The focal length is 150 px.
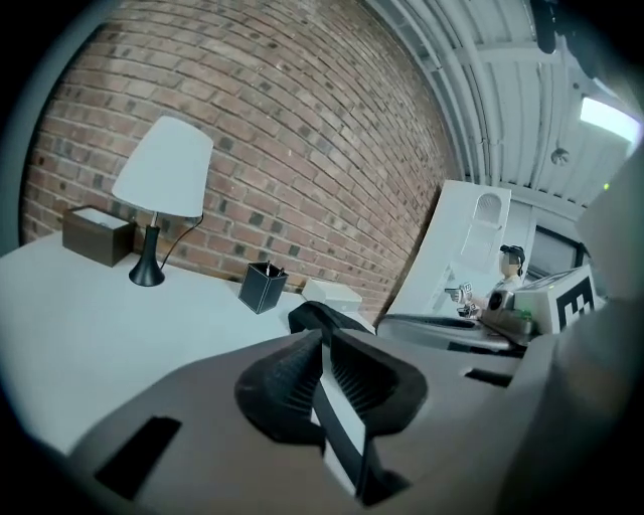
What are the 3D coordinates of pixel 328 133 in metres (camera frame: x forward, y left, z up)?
(0.483, -0.025, 0.464)

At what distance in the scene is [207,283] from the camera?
0.395 m

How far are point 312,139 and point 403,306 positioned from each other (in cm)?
119.9

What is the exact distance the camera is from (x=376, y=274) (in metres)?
0.966

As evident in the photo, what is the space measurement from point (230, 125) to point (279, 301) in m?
0.585

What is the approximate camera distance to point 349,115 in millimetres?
491

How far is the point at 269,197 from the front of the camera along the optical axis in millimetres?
470

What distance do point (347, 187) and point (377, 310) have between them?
0.995 m

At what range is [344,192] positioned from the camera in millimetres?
616

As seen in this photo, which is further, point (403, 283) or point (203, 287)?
point (403, 283)

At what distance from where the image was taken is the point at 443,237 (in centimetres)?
95.6

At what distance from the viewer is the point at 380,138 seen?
2.001 ft

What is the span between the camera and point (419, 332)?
0.318 feet

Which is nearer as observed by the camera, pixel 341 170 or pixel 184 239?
pixel 184 239

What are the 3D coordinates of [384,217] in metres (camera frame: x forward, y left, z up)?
(0.816, -0.358, 0.217)

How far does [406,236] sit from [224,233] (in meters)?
1.089

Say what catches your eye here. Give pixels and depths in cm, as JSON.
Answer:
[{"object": "backpack", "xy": [329, 316], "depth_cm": 35.7}]

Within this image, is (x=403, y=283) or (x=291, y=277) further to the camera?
(x=403, y=283)
